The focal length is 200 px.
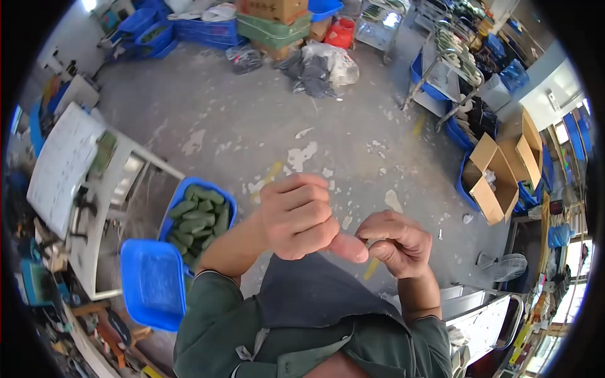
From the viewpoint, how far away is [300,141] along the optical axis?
147.8 centimetres

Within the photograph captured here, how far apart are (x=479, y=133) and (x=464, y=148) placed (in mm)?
234

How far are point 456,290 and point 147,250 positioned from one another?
2298 millimetres

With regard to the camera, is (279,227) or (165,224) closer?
(279,227)

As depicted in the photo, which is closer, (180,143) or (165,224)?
(165,224)

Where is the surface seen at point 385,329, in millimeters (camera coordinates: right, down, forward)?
(116, 189, 209)

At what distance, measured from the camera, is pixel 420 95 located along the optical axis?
4.510ft

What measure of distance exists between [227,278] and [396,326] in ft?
0.970

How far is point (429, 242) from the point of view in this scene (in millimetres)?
171

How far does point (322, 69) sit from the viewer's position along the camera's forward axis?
1467mm

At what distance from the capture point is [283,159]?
1428 millimetres

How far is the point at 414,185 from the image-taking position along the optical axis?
4.589 ft

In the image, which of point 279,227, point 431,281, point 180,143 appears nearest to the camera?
point 279,227

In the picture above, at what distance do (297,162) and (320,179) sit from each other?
1.264m

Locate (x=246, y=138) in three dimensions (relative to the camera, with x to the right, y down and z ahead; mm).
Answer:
(-447, -455, 1470)

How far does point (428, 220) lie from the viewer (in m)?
1.335

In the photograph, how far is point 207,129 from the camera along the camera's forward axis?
1.469 m

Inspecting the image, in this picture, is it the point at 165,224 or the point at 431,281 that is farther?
the point at 165,224

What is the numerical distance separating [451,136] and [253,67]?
6.476 feet

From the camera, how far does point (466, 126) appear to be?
1.215 m

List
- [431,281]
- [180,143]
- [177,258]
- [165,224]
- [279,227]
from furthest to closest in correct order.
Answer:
[180,143], [165,224], [177,258], [431,281], [279,227]

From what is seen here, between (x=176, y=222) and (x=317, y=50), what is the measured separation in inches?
71.56

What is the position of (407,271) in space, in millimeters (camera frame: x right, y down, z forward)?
(117, 85, 182)
